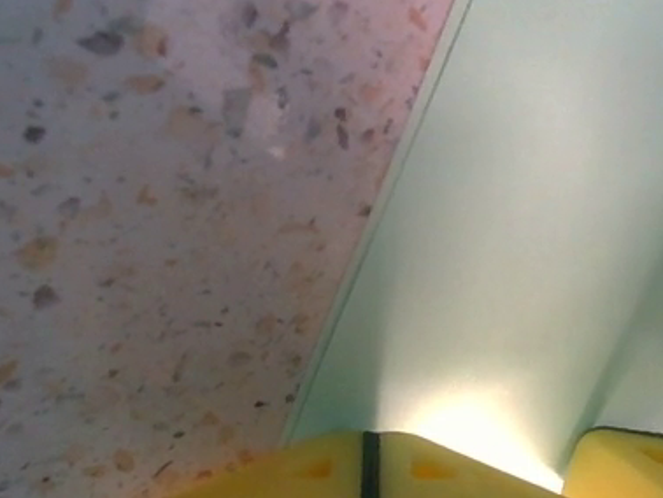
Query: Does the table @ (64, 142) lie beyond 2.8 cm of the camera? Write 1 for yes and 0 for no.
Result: 1
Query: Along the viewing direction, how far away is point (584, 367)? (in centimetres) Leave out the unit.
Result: 10.0
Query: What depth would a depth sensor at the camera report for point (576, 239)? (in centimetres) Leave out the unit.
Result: 8.6
